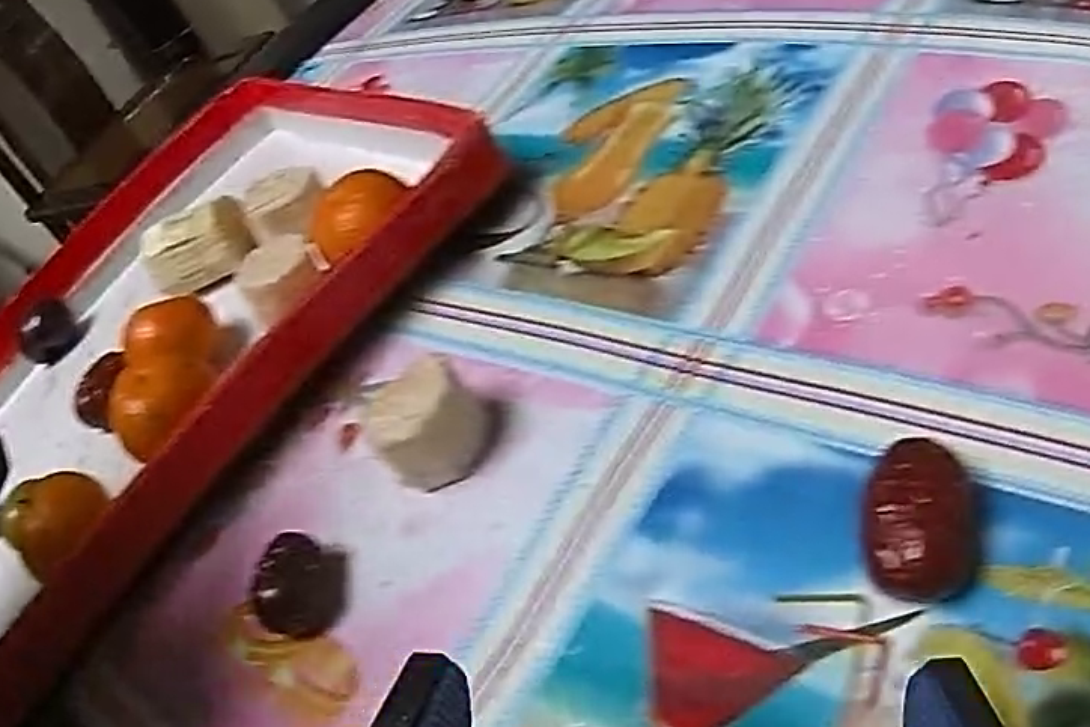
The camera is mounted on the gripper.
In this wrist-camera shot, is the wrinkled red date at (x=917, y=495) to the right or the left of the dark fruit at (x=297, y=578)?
Right
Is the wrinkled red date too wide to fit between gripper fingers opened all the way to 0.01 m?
Yes
